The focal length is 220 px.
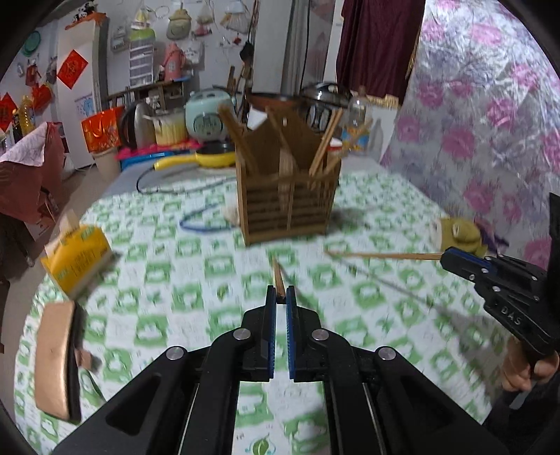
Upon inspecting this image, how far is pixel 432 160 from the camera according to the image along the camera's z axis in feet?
1.870

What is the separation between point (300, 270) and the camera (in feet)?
1.007

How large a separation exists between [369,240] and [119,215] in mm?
528

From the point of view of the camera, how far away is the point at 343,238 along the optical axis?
36.7cm

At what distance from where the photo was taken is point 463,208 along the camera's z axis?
48.2 centimetres

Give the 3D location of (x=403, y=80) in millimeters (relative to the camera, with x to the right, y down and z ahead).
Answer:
(441, -572, 525)

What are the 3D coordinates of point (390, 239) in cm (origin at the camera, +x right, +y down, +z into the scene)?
(20.8, 0.2, 37.4)

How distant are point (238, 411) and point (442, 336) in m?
0.275

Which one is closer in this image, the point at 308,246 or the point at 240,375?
the point at 240,375

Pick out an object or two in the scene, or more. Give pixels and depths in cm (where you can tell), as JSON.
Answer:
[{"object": "yellow tissue box", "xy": [79, 257]}, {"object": "green-patterned cloth", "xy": [175, 298], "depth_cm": 24.8}, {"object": "wooden chopstick", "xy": [278, 278]}, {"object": "wooden slatted utensil holder", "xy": [289, 196], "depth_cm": 30.6}, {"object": "floral cover", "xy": [490, 123]}]

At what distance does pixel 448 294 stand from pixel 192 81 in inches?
100.73

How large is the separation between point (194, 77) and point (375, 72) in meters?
1.907

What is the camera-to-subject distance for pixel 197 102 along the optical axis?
26.91 inches

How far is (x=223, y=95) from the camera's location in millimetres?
718

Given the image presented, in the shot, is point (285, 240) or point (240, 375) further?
point (285, 240)

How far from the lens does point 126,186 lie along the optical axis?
51.4 cm

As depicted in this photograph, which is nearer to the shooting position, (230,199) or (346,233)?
(346,233)

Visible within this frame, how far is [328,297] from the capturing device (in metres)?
0.272
